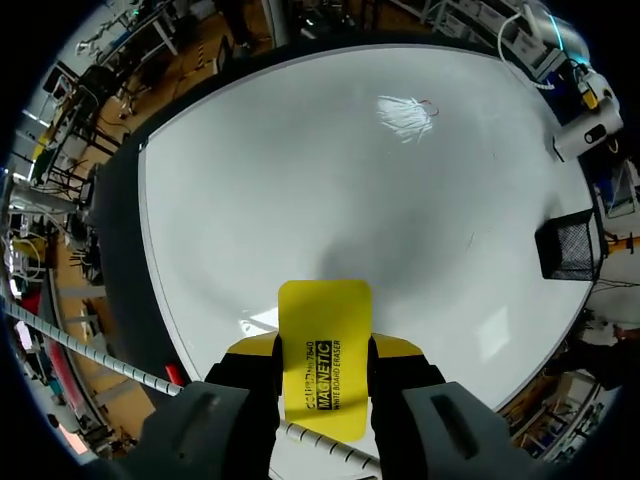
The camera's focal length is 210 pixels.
Calculate the distance from the surface at (314, 90) to the surface at (188, 255). Give it in centimeters.
23.5 cm
please estimate depth for the surface at (446, 191)
Give it in centimeters.
18.6 cm
For this image, determine the depth of the surface at (358, 257). Give it in centimeters.
18.3 cm
Give the depth of the surface at (441, 280) relative to the camera. Give it in centimeters.
17.9 cm
What is the distance between the camera and the surface at (264, 192)? Give it in centimeters.
19.2 cm
